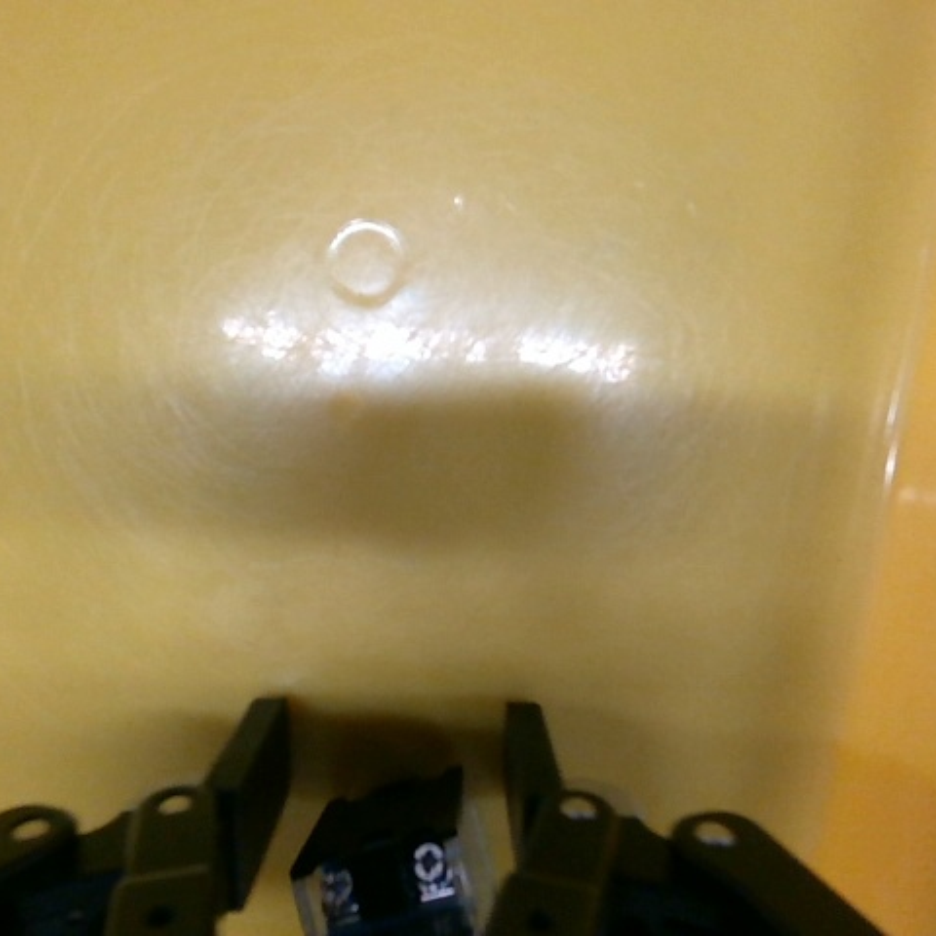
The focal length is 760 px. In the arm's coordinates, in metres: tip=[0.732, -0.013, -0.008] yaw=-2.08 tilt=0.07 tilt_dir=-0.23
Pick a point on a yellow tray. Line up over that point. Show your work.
Yellow tray: pixel (400, 365)
Where the gripper would land: (401, 745)
Offset right in the picture ≈ 0.002 m
Offset up in the picture ≈ 0.081 m
Picture right, in the arm's axes = (cos(yaw), sin(yaw)) = (cos(-2.08), sin(-2.08)) = (-0.487, -0.873)
Picture up, in the arm's axes = (-sin(yaw), cos(yaw)) = (0.873, -0.487)
Move = offset right · picture right + offset up · picture up = 0.002 · (-0.487, -0.873) + 0.081 · (0.873, -0.487) = (0.070, -0.041) m
Goal = tip + move = (0.732, -0.013) + (0.070, -0.041) = (0.802, -0.054) m
Length of the move = √(0.070² + (-0.041)²) = 0.081 m
Lined up before the move (within 0.02 m)? 0.081 ≥ 0.02, so no
